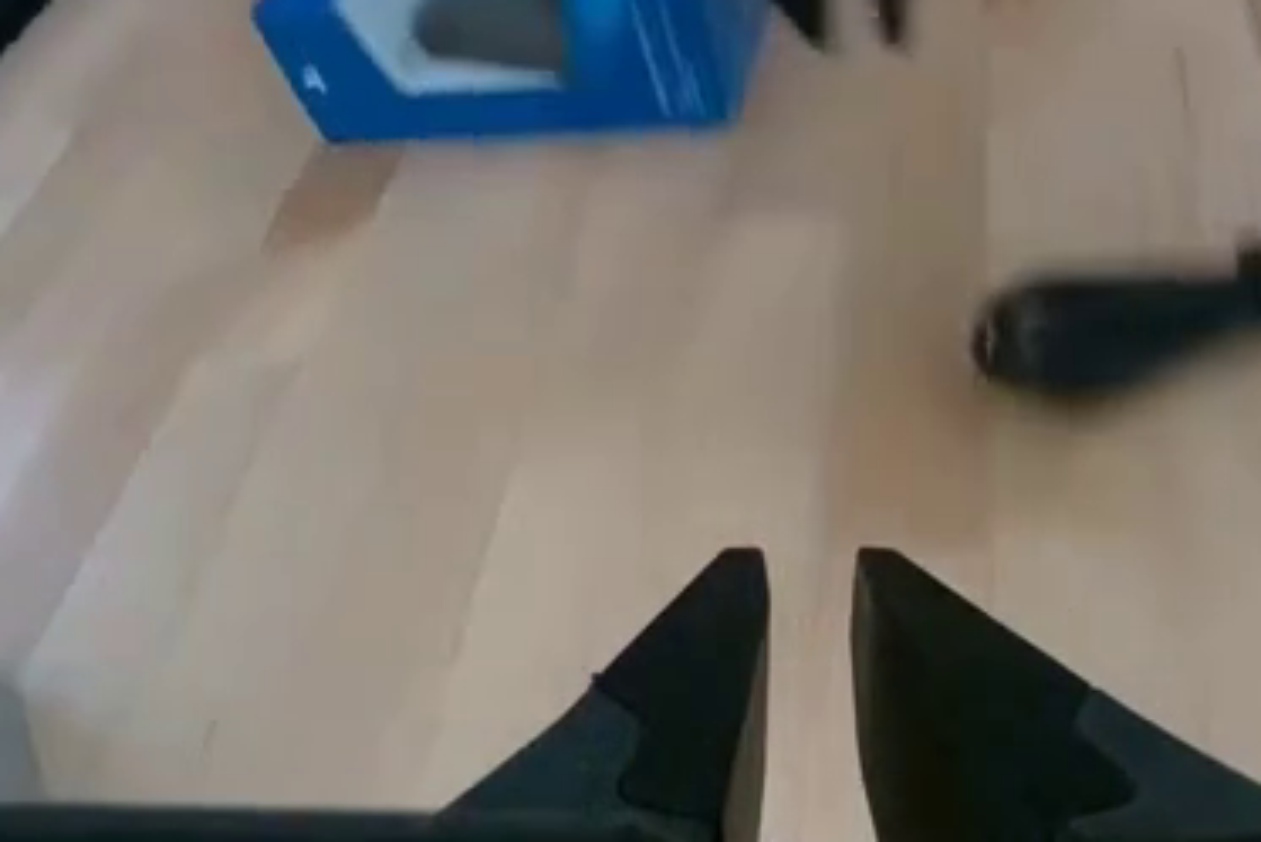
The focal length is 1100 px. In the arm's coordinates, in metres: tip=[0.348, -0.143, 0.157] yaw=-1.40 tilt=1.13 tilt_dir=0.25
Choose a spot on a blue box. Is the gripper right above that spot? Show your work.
Blue box: at (589, 42)
Where the gripper would land: below the image
Gap right in the image ≈ -0.069 m
Gap up in the image ≈ 0.330 m
Image right, in the arm's axes = (cos(yaw), sin(yaw)) = (cos(-1.40), sin(-1.40)) = (0.170, -0.985)
Image up, in the arm's axes = (-sin(yaw), cos(yaw)) = (0.985, 0.170)
Move = gap right * image right + gap up * image up = -0.069 * (0.170, -0.985) + 0.330 * (0.985, 0.170) = (0.313, 0.124) m
Goal = tip + move = (0.348, -0.143) + (0.313, 0.124) = (0.661, -0.019) m
Distance to move = sqrt(0.313^2 + 0.124^2) = 0.337 m
Lined up (within 0.02 m)? 0.337 >= 0.02, so no
